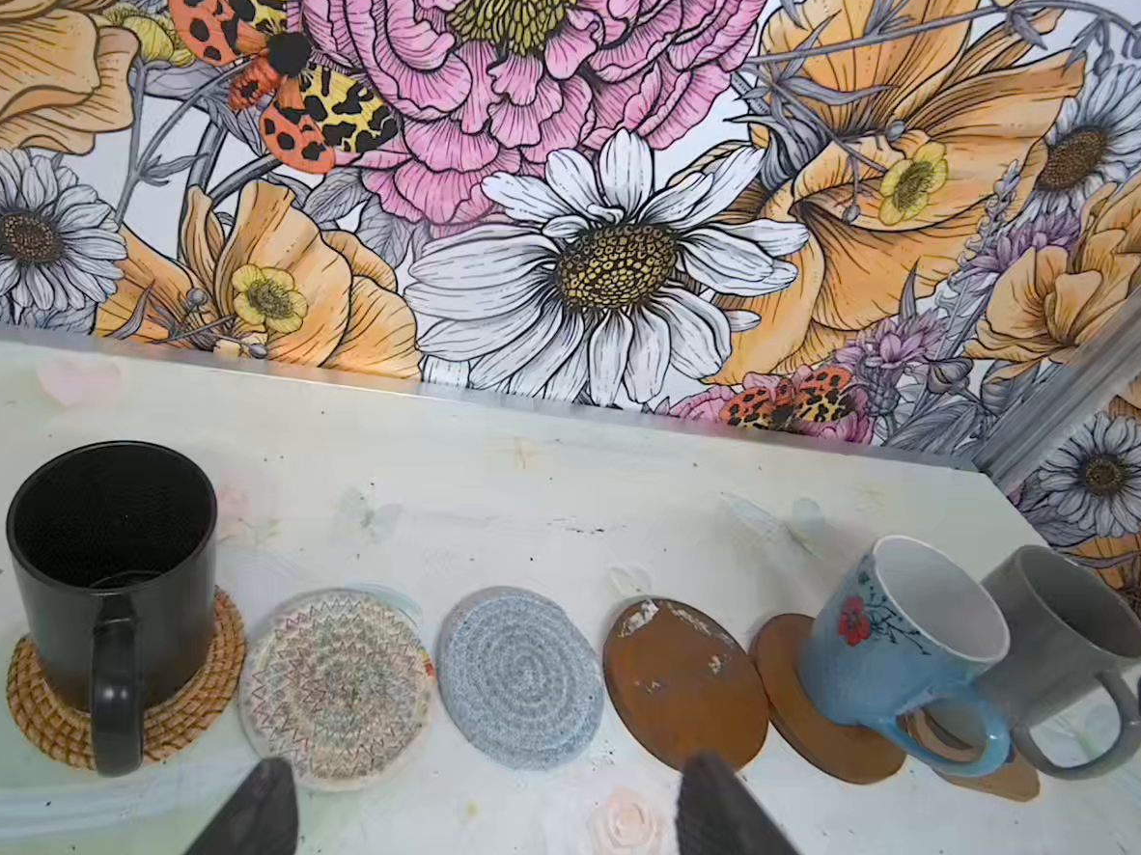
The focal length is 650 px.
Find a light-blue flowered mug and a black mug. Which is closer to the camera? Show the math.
Light-blue flowered mug: pixel (910, 632), depth ~ 35.9 cm
Black mug: pixel (112, 515), depth ~ 32.4 cm
Compare the depths: 32.4 < 35.9
Answer: black mug
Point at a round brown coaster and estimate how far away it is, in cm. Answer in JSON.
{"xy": [684, 689], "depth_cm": 41.2}
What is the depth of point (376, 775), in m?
0.327
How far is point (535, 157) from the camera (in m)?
0.490
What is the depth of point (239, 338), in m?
0.554
